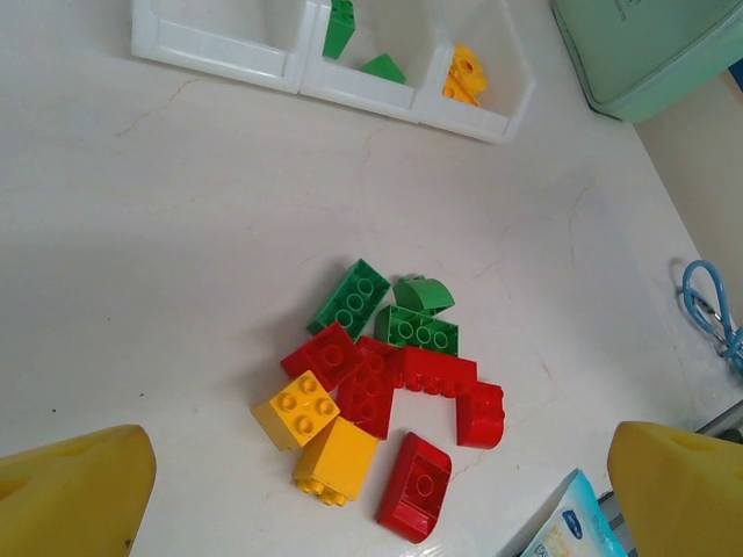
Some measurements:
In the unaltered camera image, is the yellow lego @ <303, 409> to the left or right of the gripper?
left

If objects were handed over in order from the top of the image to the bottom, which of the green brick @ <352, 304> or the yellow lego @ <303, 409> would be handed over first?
the green brick

